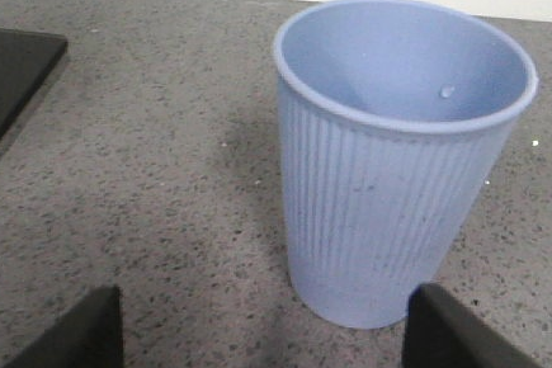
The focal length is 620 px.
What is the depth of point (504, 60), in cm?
20.5
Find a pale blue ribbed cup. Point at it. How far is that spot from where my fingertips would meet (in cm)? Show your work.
Where the fingertips would meet: at (276, 330), depth ~ 11.7 cm
Pale blue ribbed cup: at (404, 93), depth ~ 23.8 cm
Forward = object depth - fingertip depth = 23.8 - 11.7 = 12.1 cm
Right of the fingertips ~ 5.0 cm
Down from the fingertips ~ -5.8 cm
Straight-line distance = sqrt(forward**2 + right**2 + down**2) = sqrt(12.1**2 + 5.0**2 + (-5.8)**2) = 14.3 cm
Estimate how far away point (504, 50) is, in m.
0.206
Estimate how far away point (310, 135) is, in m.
0.186
